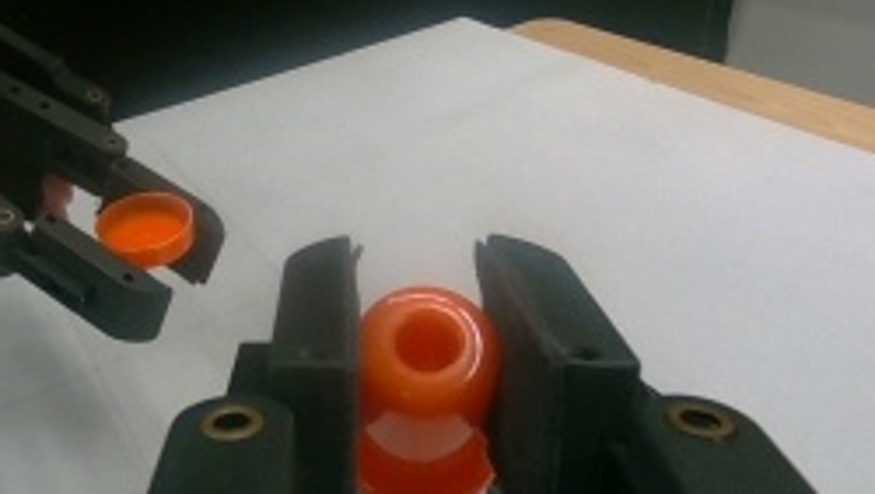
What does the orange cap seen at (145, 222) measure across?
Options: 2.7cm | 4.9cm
2.7cm
